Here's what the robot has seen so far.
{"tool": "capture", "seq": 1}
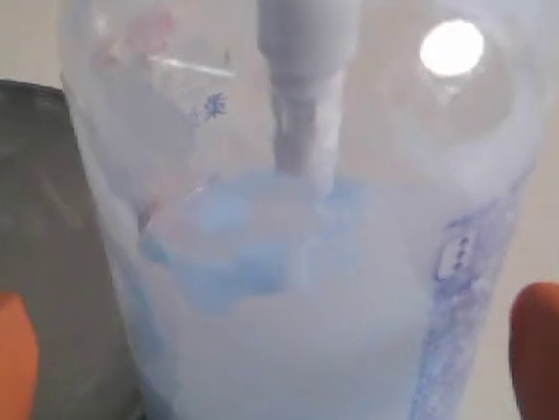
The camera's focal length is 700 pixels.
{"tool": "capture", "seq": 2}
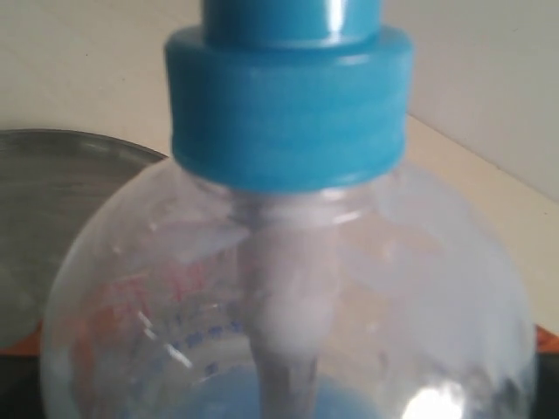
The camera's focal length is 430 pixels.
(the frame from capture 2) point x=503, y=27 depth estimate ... 39.1 centimeters
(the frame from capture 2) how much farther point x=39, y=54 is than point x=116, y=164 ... 7.3 centimeters
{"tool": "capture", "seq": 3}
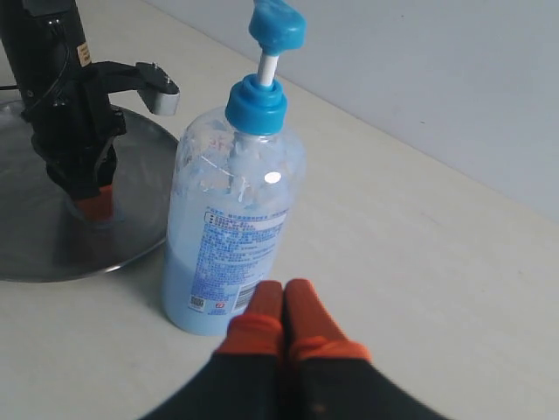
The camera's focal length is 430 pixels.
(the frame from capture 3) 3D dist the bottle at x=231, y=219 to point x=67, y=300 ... 18.7 centimeters
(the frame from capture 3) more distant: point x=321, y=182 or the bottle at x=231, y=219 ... Point x=321, y=182
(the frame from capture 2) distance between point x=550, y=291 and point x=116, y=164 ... 34.9 centimeters
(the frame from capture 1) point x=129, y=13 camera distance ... 42.5 centimeters
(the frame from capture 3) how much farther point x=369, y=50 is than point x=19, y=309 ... 27.4 centimeters
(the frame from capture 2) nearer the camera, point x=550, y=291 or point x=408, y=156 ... Point x=550, y=291
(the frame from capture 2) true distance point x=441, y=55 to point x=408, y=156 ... 10.7 centimeters
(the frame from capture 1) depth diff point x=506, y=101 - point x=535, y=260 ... 7.2 centimeters
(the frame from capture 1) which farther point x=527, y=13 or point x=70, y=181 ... Point x=527, y=13
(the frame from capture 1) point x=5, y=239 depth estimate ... 30.1 centimeters
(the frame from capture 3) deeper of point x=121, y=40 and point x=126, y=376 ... Point x=121, y=40
